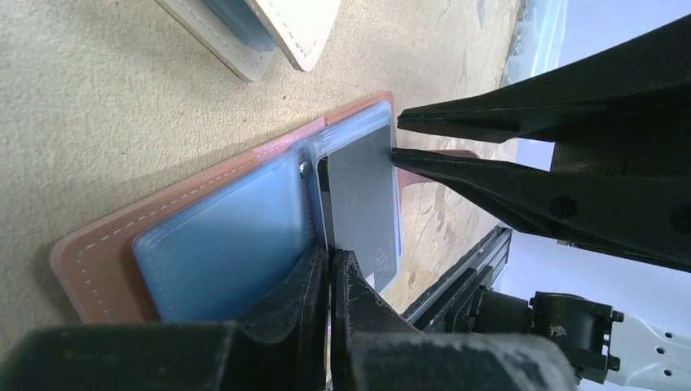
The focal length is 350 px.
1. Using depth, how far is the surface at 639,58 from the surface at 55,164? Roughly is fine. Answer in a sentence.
The 3D distance between the surface at 639,58 and the surface at 55,164 comes to 156 millimeters.
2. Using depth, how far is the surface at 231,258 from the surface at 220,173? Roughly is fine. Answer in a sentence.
The 3D distance between the surface at 231,258 and the surface at 220,173 comes to 26 millimeters.
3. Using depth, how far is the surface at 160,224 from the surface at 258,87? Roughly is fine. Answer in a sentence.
The 3D distance between the surface at 160,224 and the surface at 258,87 comes to 54 millimeters.
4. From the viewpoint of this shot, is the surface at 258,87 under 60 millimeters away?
nope
